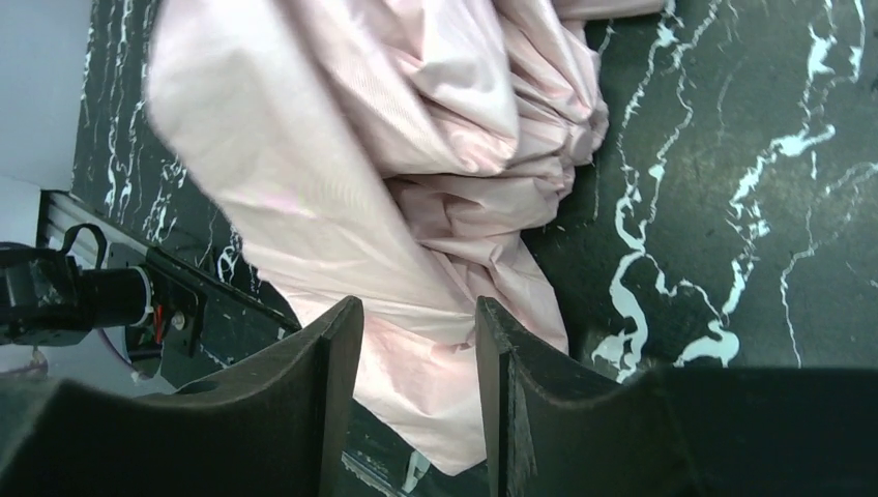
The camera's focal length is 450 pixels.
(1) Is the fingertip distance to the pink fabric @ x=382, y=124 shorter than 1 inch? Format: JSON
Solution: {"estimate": false}
